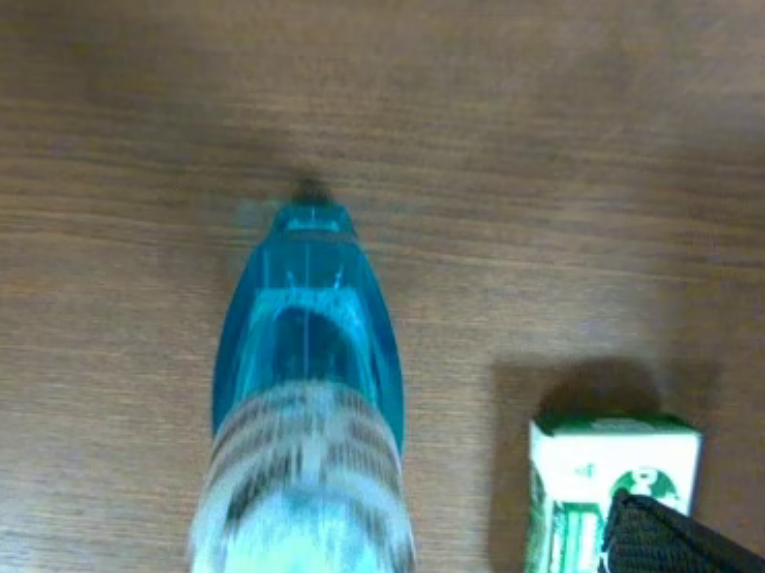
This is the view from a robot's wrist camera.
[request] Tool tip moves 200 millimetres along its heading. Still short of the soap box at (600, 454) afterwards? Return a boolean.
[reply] false
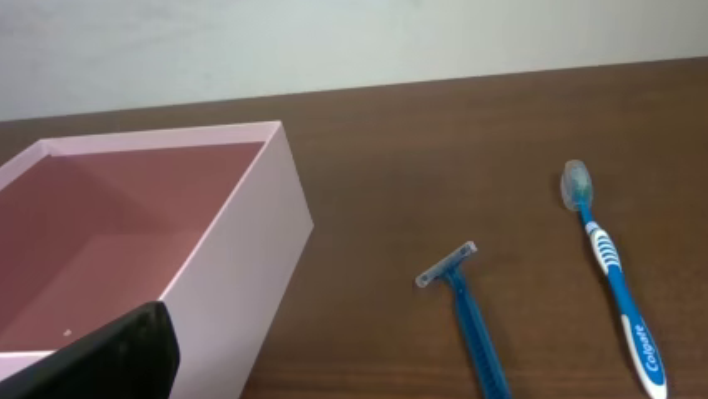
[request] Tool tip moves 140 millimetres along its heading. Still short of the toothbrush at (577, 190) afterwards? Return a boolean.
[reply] true
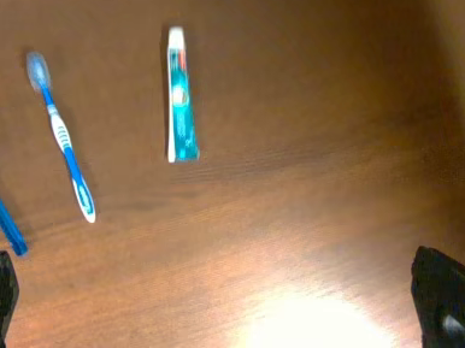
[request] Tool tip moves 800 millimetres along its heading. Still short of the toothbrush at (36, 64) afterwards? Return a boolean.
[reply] false
